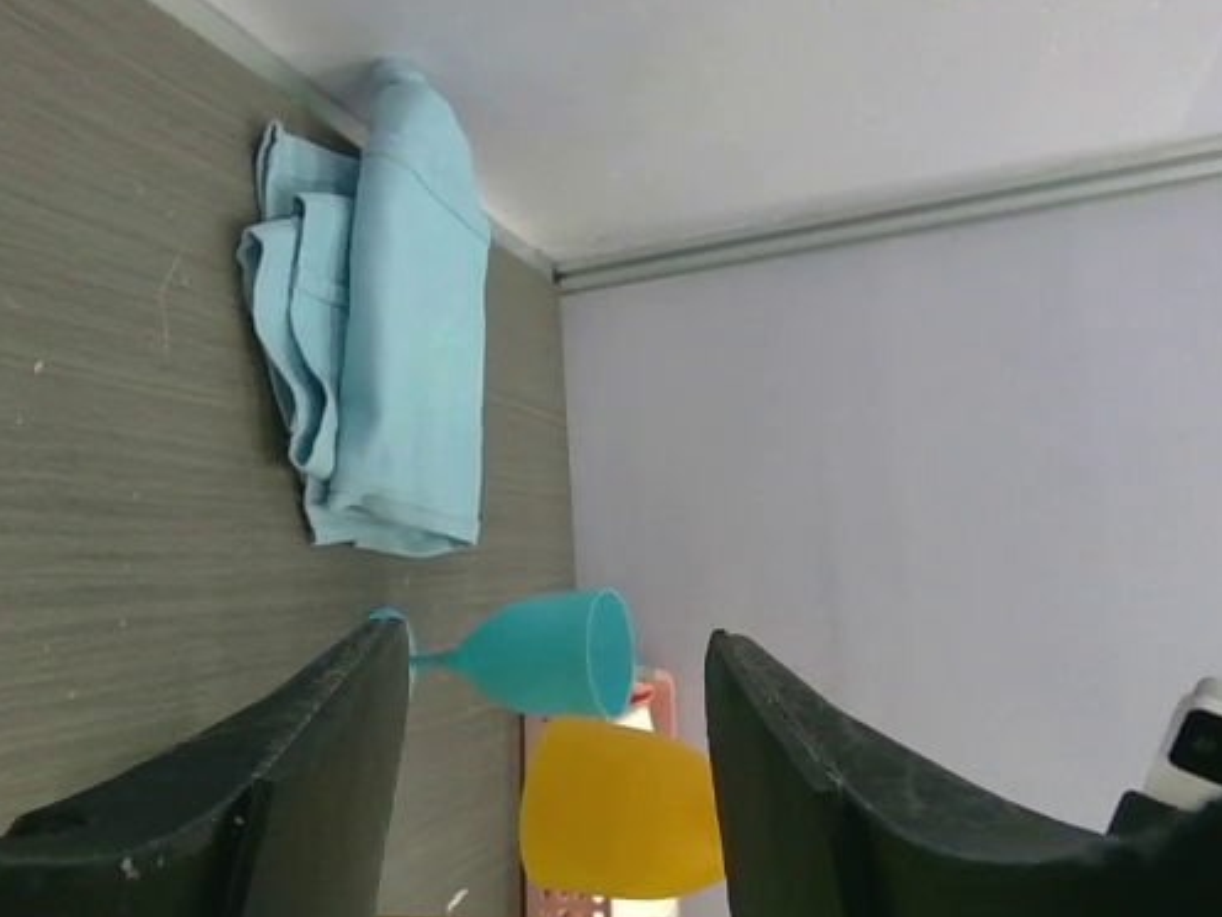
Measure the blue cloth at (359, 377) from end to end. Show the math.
Actual size ≈ 26.0 cm
Edges: (355, 544), (367, 140)
Size in pixels = √((367 - 355)² + (544 - 140)²) = 404 px
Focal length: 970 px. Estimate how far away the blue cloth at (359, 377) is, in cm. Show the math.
Distance from the camera = focal length × actual size / size in pixels = 970 × 26.0 / 404 = 62.4 cm
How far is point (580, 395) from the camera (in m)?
1.083
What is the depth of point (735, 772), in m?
0.118
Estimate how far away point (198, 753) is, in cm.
9.2
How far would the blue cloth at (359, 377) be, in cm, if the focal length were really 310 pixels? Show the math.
Distance from the camera = focal length × actual size / size in pixels = 310 × 26.0 / 404 = 20.0 cm
